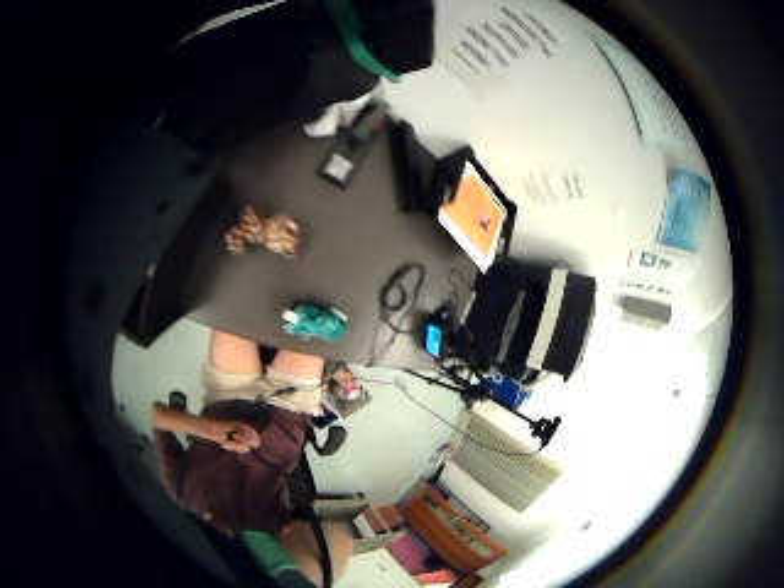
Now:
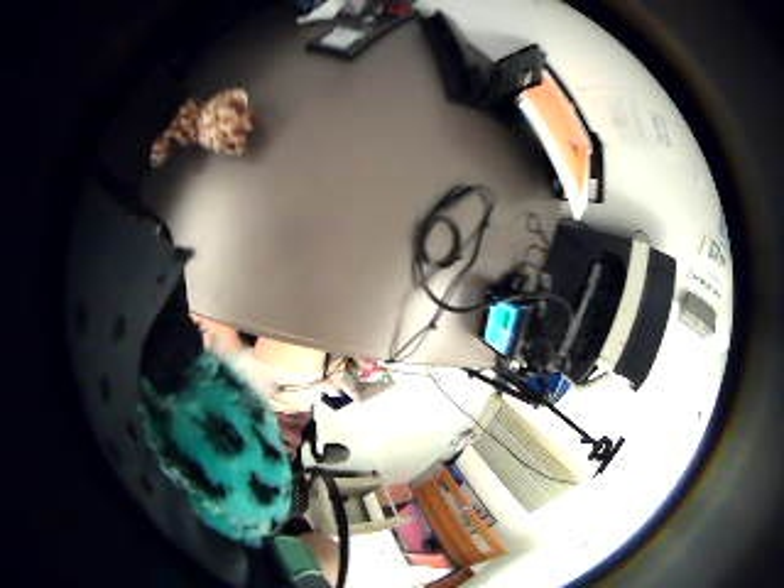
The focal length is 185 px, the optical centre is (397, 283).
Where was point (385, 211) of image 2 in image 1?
[365, 283]
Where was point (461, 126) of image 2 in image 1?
[406, 227]
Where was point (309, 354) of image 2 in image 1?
[315, 366]
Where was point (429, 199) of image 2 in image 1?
[388, 274]
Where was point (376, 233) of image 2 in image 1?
[360, 295]
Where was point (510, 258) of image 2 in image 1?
[440, 298]
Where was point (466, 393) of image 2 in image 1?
[437, 409]
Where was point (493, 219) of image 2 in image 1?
[425, 279]
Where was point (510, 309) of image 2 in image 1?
[438, 331]
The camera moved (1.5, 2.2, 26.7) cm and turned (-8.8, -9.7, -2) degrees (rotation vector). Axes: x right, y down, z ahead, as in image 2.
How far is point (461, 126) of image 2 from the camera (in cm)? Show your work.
Match in image 1: (406, 227)
Lens distortion: too large to triangulate
Estimated depth: about 25.0 cm
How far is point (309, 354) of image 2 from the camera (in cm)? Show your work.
Match in image 1: (315, 366)
Lens distortion: too large to triangulate
Estimated depth: about 39.8 cm
